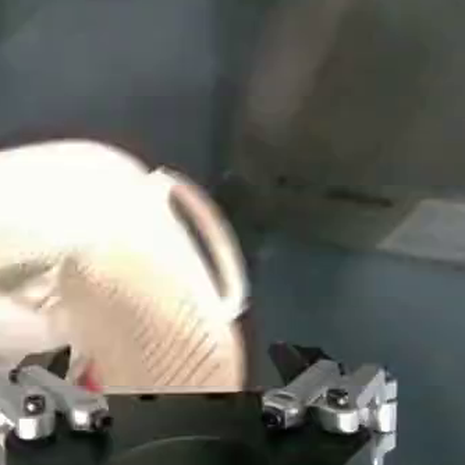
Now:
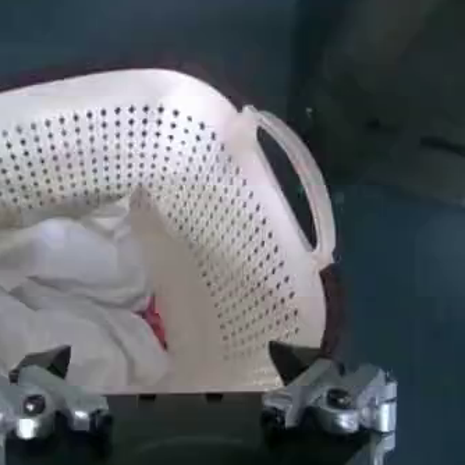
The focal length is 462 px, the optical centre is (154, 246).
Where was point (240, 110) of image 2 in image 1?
[150, 172]
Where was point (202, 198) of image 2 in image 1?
[126, 262]
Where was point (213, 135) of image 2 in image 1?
[128, 199]
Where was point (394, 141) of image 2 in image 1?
[305, 195]
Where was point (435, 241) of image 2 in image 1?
[357, 286]
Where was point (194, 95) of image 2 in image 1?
[107, 161]
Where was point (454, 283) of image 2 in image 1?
[380, 324]
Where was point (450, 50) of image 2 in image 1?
[335, 112]
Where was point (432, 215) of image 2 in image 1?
[351, 261]
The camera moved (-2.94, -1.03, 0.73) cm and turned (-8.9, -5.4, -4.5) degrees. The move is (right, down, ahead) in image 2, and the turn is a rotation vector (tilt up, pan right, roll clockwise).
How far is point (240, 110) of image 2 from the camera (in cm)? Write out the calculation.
In image 1: (150, 172)
Lens distortion: small
Corrected for the turn = (150, 172) rotated by (8.9, 5.4, 4.5) degrees = (203, 97)
Shift in x = 203 - 240 = -37 px
Pixels from centre = 203 - 154 = 49 px
Depth = (focal length * move right - pixels from centre * move ahead) / shift = (462 * (-2.94) - 49 * 0.73) / (-37) = (-1358.28 - 35.77) / (-37) = -1394.05 / (-37) = 37.7 cm
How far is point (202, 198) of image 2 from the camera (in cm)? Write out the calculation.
In image 1: (126, 262)
Lens distortion: small
Corrected for the turn = (126, 262) rotated by (8.9, 5.4, 4.5) degrees = (171, 189)
Shift in x = 171 - 202 = -31 px
Pixels from centre = 171 - 154 = 17 px
Depth = (focal length * move right - pixels from centre * move ahead) / shift = (462 * (-2.94) - 17 * 0.73) / (-31) = (-1358.28 - 12.41) / (-31) = -1370.69 / (-31) = 44.2 cm
